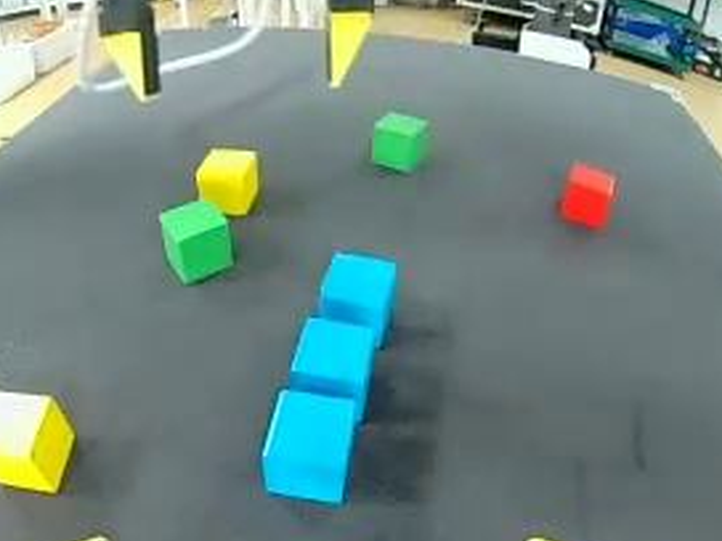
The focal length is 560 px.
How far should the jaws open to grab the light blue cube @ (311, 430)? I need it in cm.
Around 3.0 cm across.
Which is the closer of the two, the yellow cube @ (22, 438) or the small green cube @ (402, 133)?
The yellow cube is the nearer one.
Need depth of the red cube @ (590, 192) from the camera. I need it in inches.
13.0 in, roughly.
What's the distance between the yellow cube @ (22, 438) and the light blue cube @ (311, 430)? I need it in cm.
Somewhere around 11.3 cm.
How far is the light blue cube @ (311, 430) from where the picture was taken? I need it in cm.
Around 20.1 cm.
